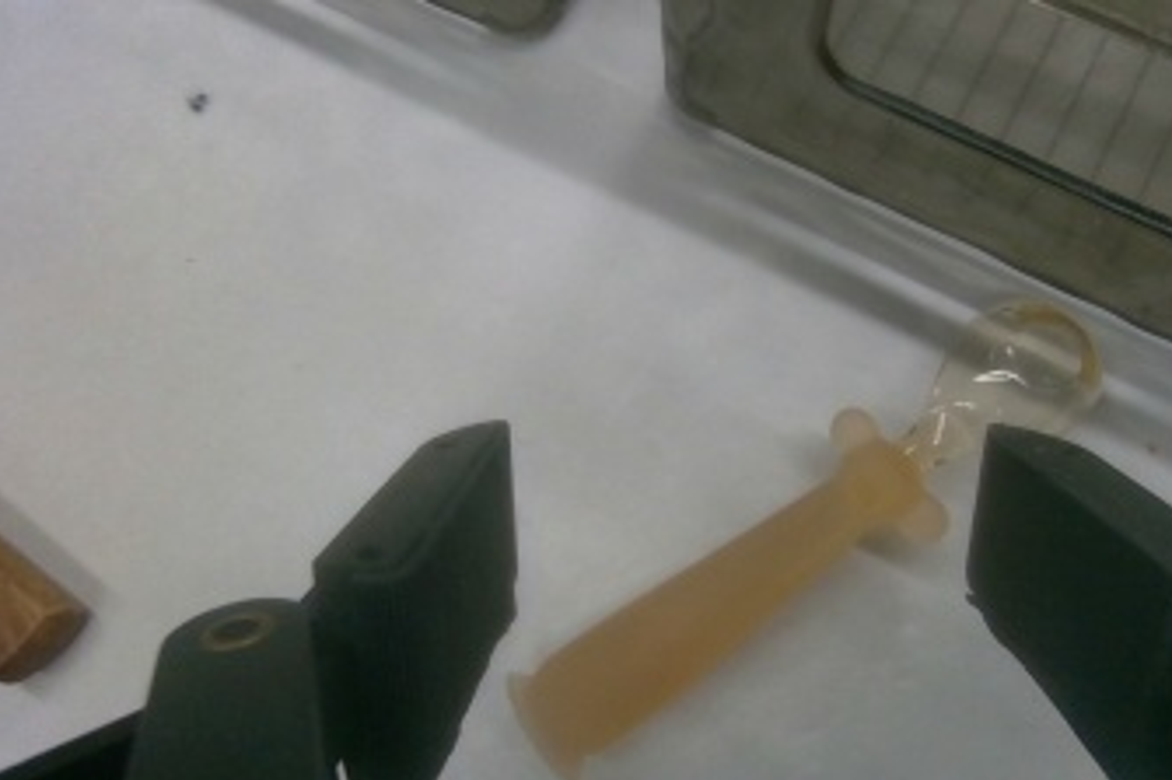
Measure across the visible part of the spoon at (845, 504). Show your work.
Physical size ≈ 12.9 cm
Edges: (522, 726), (1088, 339)
Apparent size = √((1088 - 522)² + (726 - 339)²) = 686 px
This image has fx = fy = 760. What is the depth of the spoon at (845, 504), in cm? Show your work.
Distance from the camera = focal length × physical size / apparent size = 760 × 12.9 / 686 = 14.3 cm
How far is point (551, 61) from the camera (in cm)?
17.3
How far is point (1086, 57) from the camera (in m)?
0.155
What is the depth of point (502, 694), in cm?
13.9
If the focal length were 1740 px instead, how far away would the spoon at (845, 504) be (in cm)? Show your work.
Distance from the camera = focal length × physical size / apparent size = 1740 × 12.9 / 686 = 32.7 cm
